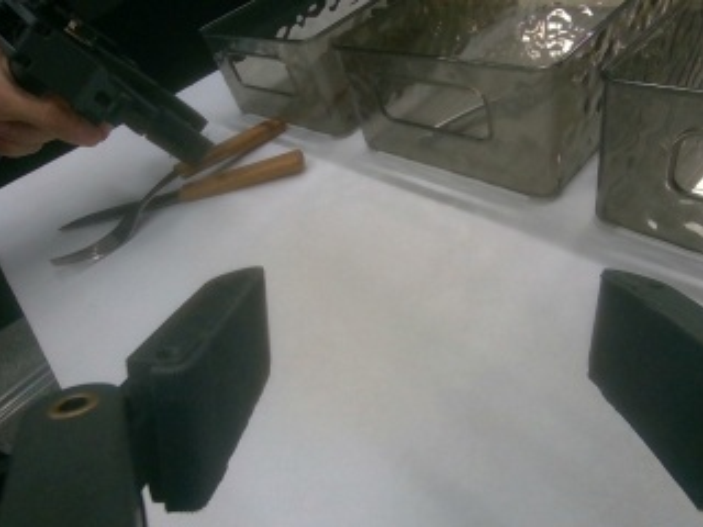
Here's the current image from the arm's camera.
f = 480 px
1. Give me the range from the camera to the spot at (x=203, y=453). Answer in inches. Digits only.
2.8
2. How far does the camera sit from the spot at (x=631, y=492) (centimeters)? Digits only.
14.8
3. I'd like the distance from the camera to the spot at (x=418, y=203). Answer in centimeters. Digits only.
28.7
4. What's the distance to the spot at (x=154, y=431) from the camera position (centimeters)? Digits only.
6.9
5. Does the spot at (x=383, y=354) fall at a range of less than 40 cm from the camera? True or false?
true
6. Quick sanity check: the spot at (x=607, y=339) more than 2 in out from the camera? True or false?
true
